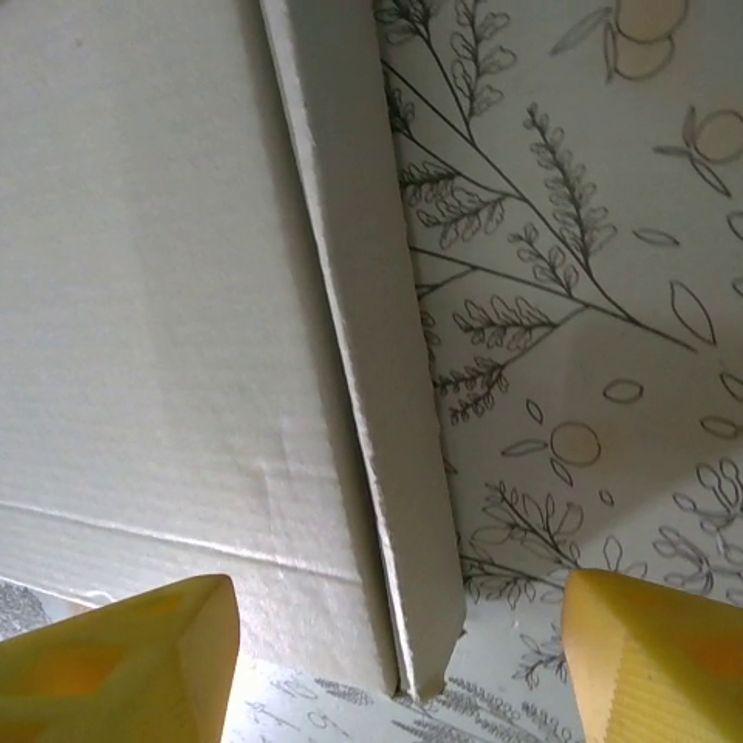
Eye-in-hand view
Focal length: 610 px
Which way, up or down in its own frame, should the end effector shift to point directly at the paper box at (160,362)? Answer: up
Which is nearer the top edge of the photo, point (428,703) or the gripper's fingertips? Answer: the gripper's fingertips
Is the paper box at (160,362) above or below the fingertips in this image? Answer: above
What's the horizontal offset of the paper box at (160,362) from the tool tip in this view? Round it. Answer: left by 4 centimeters
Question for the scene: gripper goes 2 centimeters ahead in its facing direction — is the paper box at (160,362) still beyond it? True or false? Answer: true
